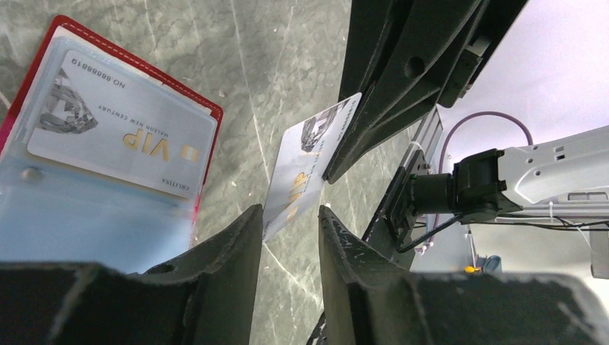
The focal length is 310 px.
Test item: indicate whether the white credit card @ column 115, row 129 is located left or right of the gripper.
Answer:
left
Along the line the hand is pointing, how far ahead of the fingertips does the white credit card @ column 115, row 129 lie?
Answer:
approx. 39 mm
